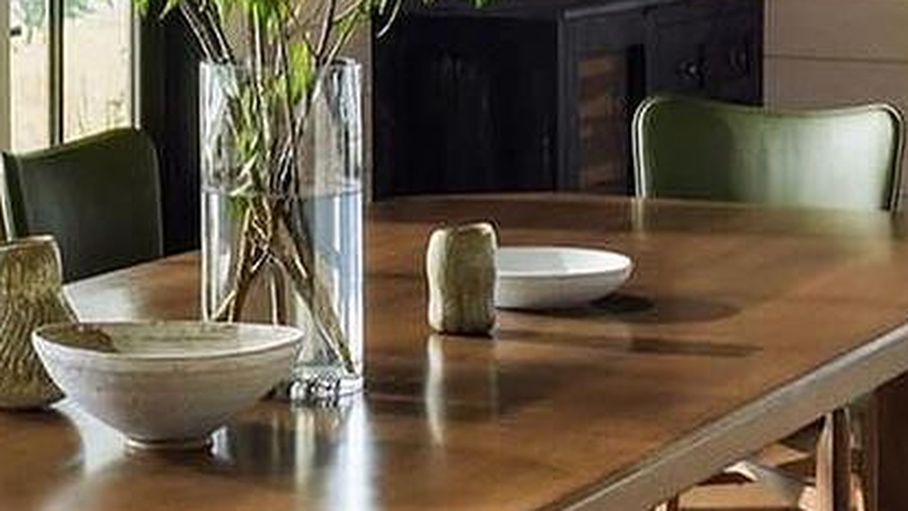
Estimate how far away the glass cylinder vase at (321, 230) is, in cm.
340.6
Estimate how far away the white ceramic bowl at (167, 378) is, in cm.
316.4
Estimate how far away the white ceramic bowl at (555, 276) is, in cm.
407.4
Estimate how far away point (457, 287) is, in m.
3.895
